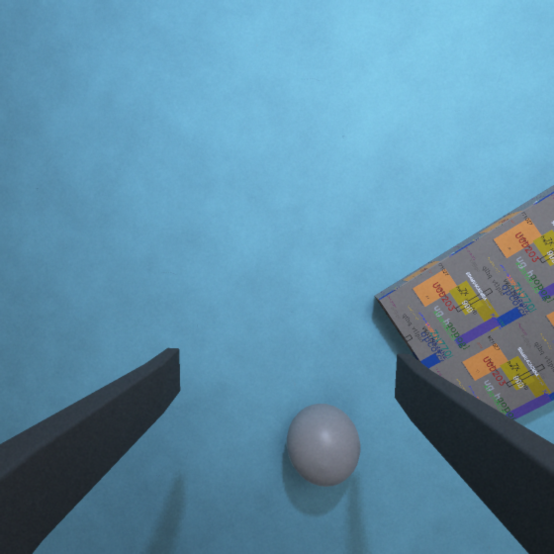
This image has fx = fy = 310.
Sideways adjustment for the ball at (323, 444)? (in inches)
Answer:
1.0in right.
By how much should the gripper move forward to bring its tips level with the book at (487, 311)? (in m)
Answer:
Roughly 0.081m.
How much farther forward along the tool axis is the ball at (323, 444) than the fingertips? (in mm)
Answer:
I'd say 58mm.
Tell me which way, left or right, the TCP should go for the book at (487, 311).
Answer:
right
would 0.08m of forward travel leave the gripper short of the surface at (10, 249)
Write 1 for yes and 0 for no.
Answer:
1
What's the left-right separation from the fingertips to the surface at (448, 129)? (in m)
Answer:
Best guess: 0.126m right.
